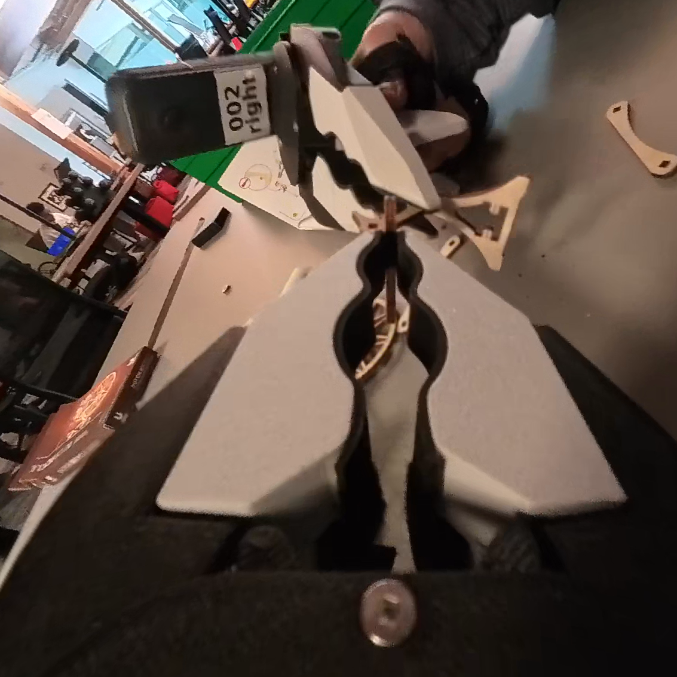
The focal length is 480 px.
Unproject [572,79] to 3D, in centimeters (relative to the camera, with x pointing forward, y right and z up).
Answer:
(22.6, 12.3, 13.7)

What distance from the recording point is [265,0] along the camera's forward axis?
4.40m

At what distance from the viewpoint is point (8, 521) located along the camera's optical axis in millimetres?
3752

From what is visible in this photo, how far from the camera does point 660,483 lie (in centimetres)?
6.5

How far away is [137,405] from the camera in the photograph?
0.49m

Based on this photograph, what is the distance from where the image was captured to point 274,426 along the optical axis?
3.10 inches

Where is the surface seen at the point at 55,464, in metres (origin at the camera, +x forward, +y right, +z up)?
(0.548, -0.283, -0.122)

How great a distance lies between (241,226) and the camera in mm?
563

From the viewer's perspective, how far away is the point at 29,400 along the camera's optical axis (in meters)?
2.18

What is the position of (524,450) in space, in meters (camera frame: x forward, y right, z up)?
(0.071, 0.028, -0.016)

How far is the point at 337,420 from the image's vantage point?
0.08 meters

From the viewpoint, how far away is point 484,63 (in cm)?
25.9

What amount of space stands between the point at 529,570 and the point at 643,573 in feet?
0.04

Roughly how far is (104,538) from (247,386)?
28mm
